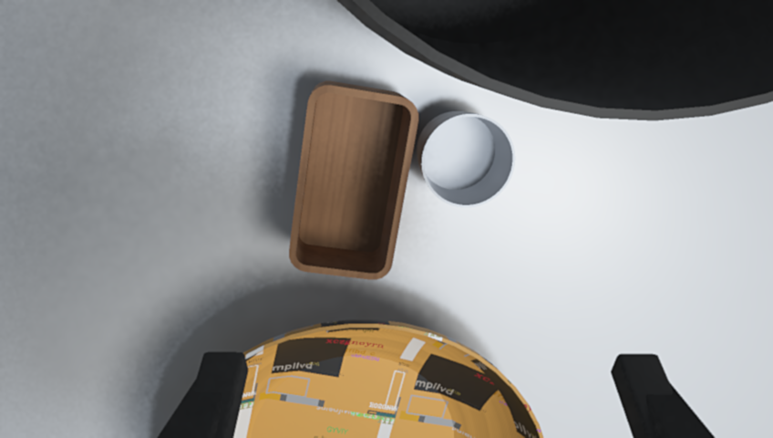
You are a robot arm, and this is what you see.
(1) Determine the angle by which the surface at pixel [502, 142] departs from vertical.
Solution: 3°
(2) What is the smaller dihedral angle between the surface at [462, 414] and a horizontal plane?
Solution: 33°
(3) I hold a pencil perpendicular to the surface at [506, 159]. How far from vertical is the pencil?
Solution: 87°
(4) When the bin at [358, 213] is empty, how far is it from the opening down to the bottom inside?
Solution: 0.03m
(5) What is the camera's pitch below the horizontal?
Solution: 73°
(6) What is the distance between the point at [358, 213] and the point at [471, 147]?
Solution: 0.07m
